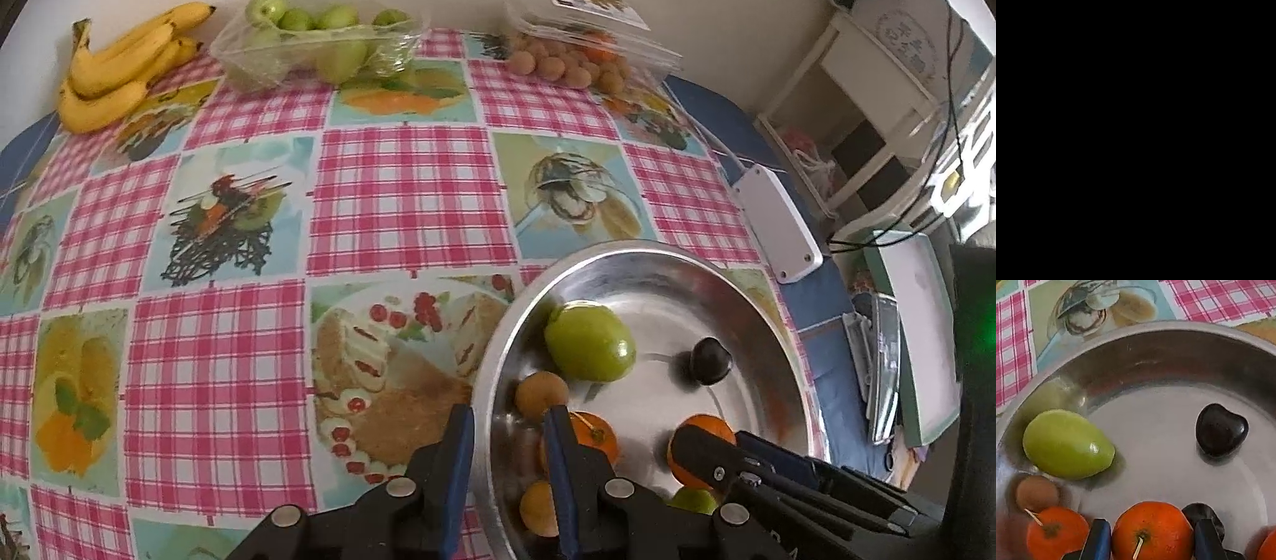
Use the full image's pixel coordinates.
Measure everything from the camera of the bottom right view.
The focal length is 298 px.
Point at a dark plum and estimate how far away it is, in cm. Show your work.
Location: (1221, 428)
Edge pixels: (1196, 423), (1240, 446)
Size in the image = √((1240 − 1196)² + (446 − 423)²) = 50 px
Actual size ≈ 2.8 cm
Distance = focal length × actual size ÷ size in the image = 298 × 2.8 ÷ 50 = 16.7 cm
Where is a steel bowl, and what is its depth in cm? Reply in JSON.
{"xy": [1247, 346], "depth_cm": 16.1}
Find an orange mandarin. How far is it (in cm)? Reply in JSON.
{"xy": [1150, 554], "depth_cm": 11.8}
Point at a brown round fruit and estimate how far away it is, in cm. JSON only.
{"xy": [1037, 491], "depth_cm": 16.7}
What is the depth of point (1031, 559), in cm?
17.4
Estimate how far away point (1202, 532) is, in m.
0.113
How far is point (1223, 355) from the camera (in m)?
0.172
